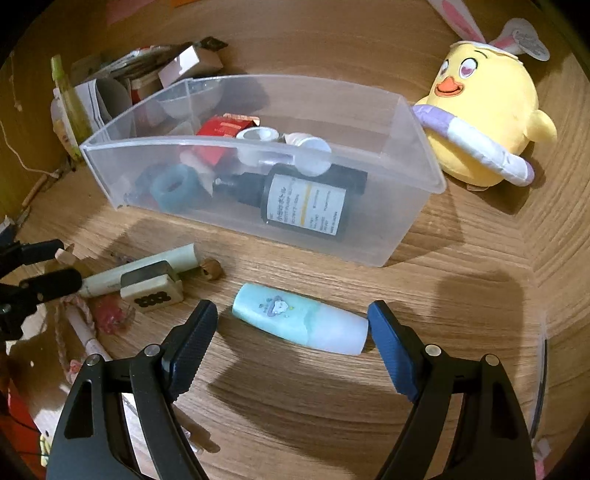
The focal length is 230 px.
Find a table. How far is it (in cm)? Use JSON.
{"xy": [461, 295], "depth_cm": 12.7}
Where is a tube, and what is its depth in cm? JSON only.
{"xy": [300, 324], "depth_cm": 10.6}
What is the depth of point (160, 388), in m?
0.051
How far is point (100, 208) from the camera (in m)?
0.182
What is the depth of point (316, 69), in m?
0.255
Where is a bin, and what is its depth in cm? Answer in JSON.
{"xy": [258, 207], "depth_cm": 13.1}
